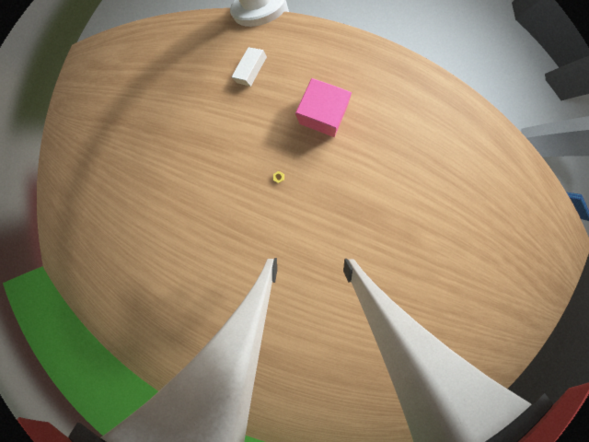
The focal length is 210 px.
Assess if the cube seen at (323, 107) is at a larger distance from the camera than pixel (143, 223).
No
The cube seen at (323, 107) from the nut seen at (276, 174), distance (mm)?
102mm
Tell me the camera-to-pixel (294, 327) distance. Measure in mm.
306mm
